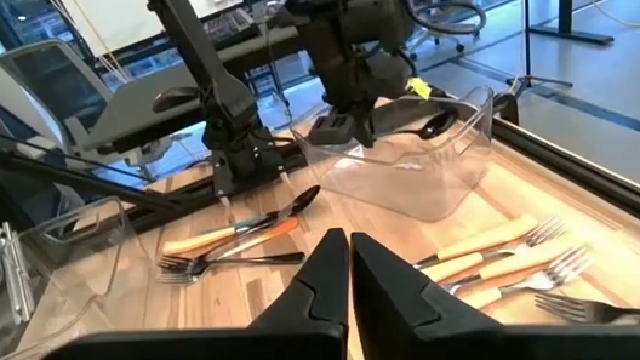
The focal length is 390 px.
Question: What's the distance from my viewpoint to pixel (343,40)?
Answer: 44.8 centimetres

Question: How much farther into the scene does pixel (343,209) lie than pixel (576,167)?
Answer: 9.0 centimetres

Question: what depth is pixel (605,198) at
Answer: 42.6 centimetres

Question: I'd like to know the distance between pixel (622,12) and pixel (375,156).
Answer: 335.2 centimetres

